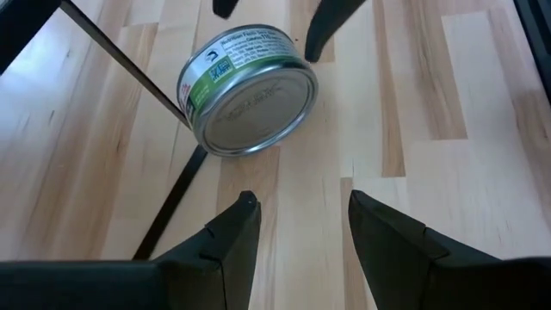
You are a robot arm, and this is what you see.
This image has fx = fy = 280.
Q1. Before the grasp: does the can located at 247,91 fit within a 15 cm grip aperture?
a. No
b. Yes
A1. b

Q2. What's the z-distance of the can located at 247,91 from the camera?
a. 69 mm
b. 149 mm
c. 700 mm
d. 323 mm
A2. b

